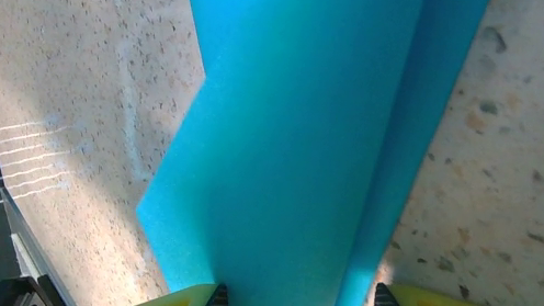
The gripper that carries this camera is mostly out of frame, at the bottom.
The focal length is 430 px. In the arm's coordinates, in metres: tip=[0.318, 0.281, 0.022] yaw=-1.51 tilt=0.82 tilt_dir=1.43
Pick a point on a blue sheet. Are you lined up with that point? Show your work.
Blue sheet: pixel (275, 195)
Going straight down, the gripper lands at: (325, 290)
Offset right in the picture: about -0.008 m
Offset up in the picture: about 0.024 m
Picture right, in the arm's axes = (cos(yaw), sin(yaw)) = (cos(-1.51), sin(-1.51)) = (0.061, -0.998)
Picture up, in the arm's axes = (-sin(yaw), cos(yaw)) = (0.998, 0.061)
Move = offset right * picture right + offset up * picture up = -0.008 * (0.061, -0.998) + 0.024 * (0.998, 0.061) = (0.023, 0.009) m
Target = tip + move = (0.318, 0.281) + (0.023, 0.009) = (0.341, 0.290) m
Length of the move = sqrt(0.023^2 + 0.009^2) = 0.025 m
Lined up (within 0.02 m)? 0.025 >= 0.02, so no
